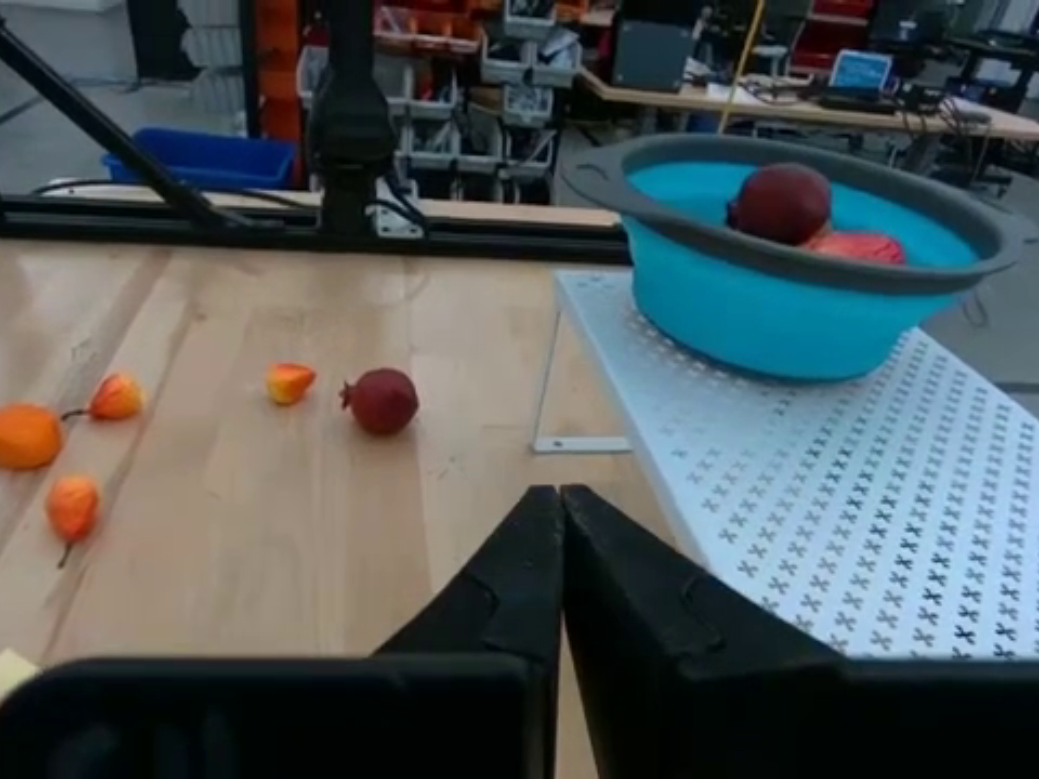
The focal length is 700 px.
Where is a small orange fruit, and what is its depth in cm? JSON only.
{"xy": [20, 431], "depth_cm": 43.2}
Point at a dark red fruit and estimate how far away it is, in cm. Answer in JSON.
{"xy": [382, 397], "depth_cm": 48.9}
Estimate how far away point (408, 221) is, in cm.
79.2
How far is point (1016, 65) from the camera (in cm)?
392.9
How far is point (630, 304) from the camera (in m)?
0.418
